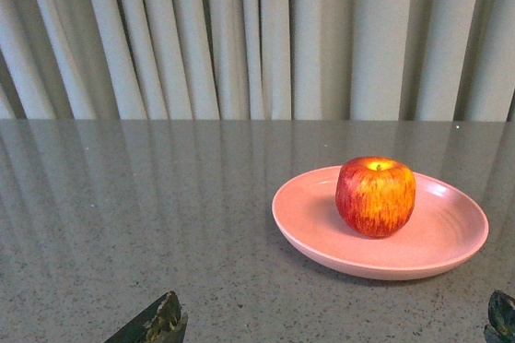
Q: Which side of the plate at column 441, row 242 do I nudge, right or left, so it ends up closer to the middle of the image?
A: right
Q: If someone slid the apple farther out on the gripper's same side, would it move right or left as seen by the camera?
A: right
